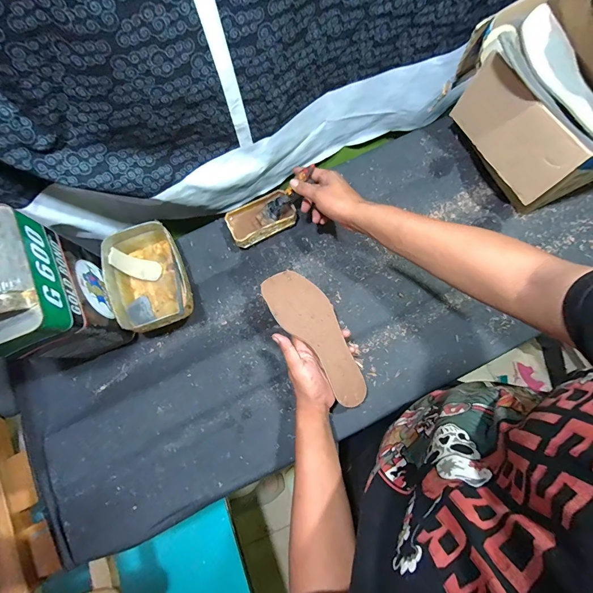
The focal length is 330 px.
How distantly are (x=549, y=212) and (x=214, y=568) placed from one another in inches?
40.48

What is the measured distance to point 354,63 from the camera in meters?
0.72

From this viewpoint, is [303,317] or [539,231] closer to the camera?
[303,317]

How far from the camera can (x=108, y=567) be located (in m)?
0.55

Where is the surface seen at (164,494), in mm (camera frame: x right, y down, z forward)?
(-217, 326, 546)

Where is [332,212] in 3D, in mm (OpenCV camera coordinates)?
(56, -131, 517)

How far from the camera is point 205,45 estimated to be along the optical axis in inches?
20.15

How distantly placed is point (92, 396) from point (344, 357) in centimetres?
46.5

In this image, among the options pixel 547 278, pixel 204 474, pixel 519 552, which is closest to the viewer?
pixel 519 552

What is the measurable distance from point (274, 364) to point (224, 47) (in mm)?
529

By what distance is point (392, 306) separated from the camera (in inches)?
24.06

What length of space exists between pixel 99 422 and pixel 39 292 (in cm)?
29.0

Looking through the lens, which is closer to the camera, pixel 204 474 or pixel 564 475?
pixel 564 475

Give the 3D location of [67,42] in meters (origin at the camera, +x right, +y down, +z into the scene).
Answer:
(-0.298, -0.330, 0.431)

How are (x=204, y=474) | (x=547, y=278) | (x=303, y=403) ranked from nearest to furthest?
(x=547, y=278)
(x=303, y=403)
(x=204, y=474)

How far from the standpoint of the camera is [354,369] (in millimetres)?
524

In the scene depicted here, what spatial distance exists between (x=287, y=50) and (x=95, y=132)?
1.208 feet

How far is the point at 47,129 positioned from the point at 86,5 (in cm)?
21.6

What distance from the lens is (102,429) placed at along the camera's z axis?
0.57m

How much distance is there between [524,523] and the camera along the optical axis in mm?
199

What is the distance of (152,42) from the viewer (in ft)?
1.53

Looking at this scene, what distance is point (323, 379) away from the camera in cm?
51.1

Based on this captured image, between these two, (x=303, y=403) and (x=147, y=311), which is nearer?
(x=303, y=403)
